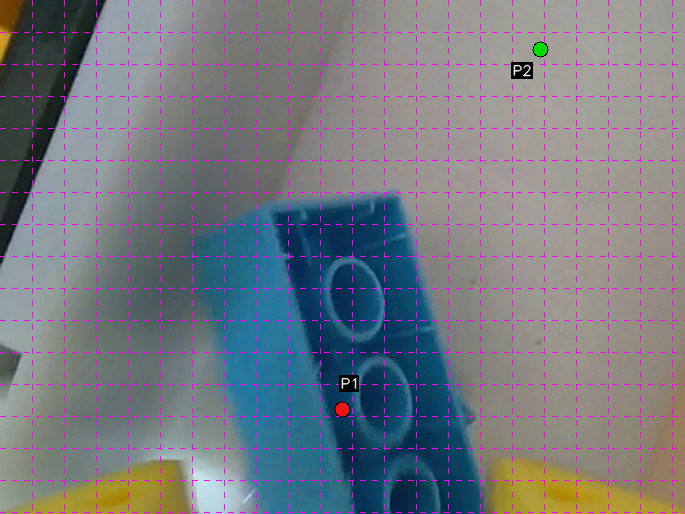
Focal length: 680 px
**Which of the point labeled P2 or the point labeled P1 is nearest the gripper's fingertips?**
the point labeled P1

